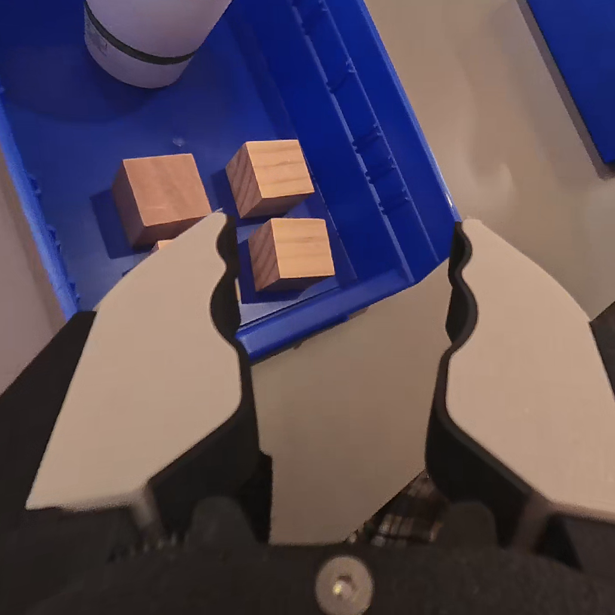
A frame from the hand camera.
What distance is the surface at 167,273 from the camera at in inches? 4.0 inches.
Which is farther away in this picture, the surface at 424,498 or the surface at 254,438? The surface at 424,498.
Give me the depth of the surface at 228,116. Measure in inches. 13.4 inches.
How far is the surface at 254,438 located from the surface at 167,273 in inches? 1.7 inches.
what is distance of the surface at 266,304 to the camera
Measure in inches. 12.8 inches.
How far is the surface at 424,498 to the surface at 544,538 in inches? 15.6 inches.
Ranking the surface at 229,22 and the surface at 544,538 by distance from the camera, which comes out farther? The surface at 229,22.
